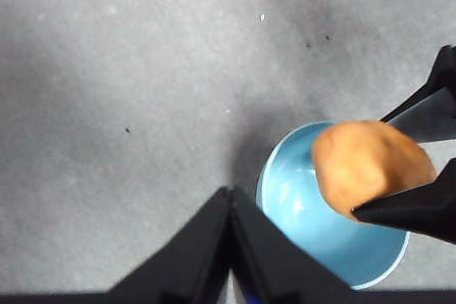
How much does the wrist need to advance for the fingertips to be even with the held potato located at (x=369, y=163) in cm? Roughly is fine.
around 13 cm
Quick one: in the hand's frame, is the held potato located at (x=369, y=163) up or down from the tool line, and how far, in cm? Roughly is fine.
down: 5 cm
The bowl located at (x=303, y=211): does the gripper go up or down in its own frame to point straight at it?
down
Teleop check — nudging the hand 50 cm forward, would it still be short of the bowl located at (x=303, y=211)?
no
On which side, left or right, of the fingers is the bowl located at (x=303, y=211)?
right
